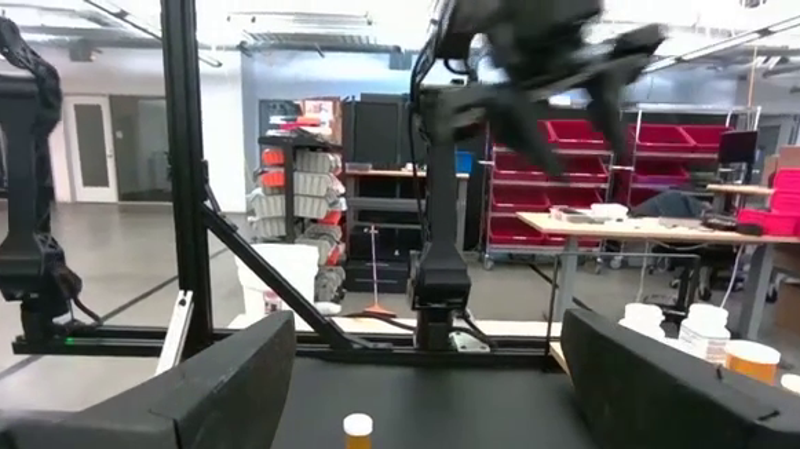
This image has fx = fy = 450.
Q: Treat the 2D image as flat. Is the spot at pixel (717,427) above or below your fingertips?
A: below
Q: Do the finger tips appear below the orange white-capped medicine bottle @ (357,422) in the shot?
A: no
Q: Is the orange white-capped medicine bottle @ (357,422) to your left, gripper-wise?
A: yes
